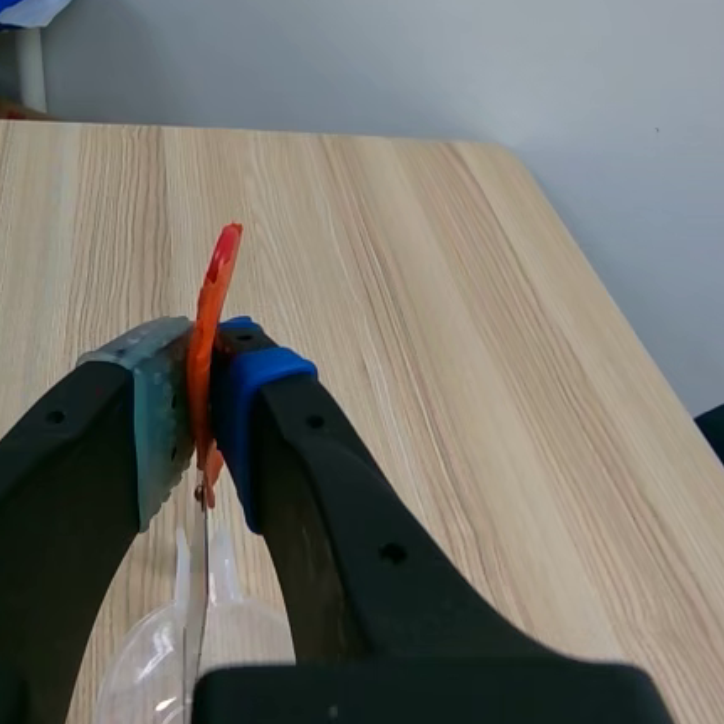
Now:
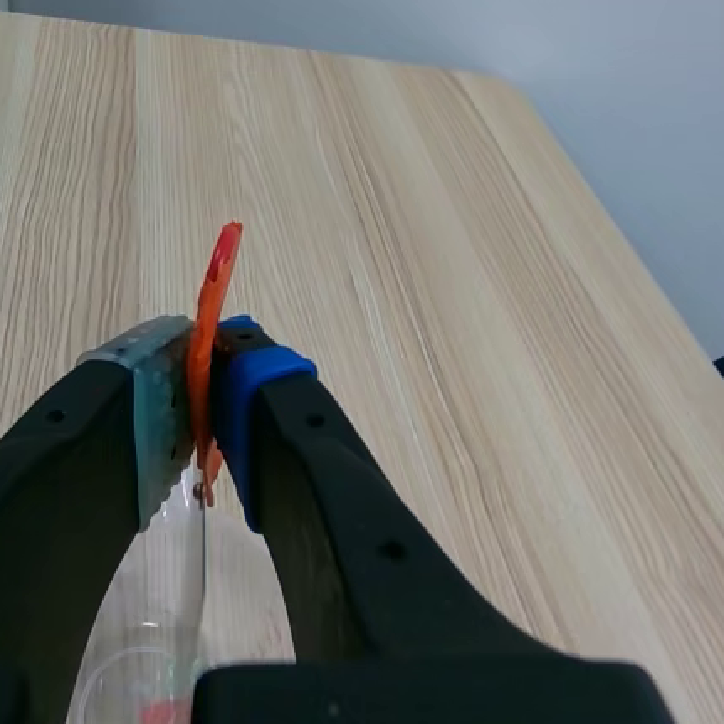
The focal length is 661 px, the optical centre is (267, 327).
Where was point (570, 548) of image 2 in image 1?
[557, 601]
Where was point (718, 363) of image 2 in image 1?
[698, 420]
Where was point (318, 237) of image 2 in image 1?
[333, 322]
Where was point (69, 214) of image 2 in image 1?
[117, 316]
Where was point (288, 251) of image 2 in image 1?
[306, 337]
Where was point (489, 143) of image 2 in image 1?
[487, 214]
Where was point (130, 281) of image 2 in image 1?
hidden
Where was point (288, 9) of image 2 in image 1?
[299, 88]
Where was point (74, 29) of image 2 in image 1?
[110, 132]
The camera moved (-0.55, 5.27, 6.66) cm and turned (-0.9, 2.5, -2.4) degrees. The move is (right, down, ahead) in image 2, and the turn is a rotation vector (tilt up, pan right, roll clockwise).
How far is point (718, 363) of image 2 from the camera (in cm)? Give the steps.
In image 1: (698, 420)
Lens distortion: too large to triangulate
Depth ≈ 46.3 cm
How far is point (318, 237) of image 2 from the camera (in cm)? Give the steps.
In image 1: (333, 322)
Lens distortion: small
With the camera's turn undone = (333, 322) rotated by (0.9, -2.5, 2.4) degrees = (304, 314)
Disparity in y = 314 - 237 = 77 px
Pixels from centre = 314 - 327 = -13 px
Depth = (focal length * move down - pixels from centre * move ahead) / disparity = (661 * 5.27 - (-13) * 6.66) / 77 = (3483.47 - (-86.58)) / 77 = 3570.05 / 77 = 46.4 cm
